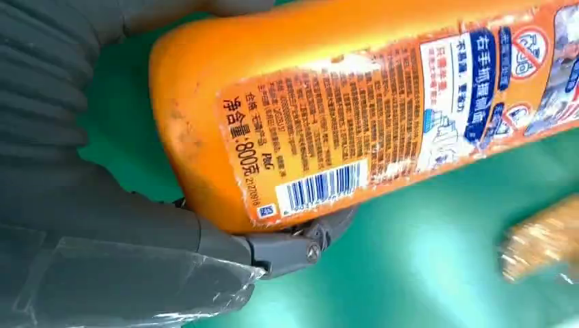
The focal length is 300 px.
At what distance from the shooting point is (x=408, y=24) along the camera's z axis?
9.7 centimetres

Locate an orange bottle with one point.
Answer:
[356,116]
